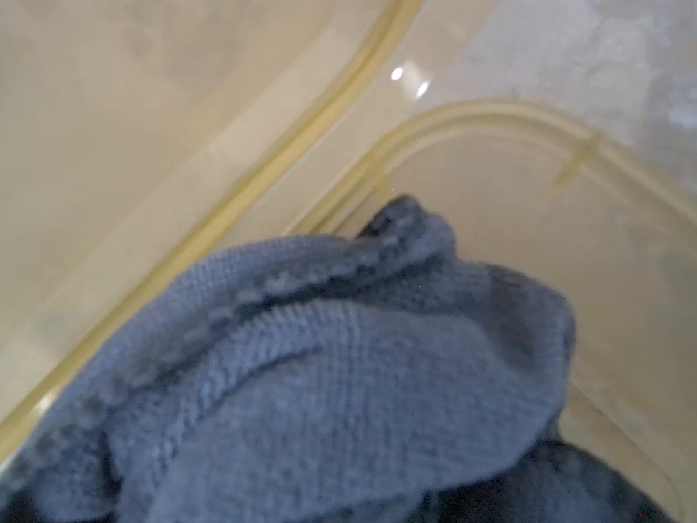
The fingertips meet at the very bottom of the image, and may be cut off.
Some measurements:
Quick sanity check: is the grey cloth seen at <239, 487> closer than 0.1 m to the end effector tips?
yep

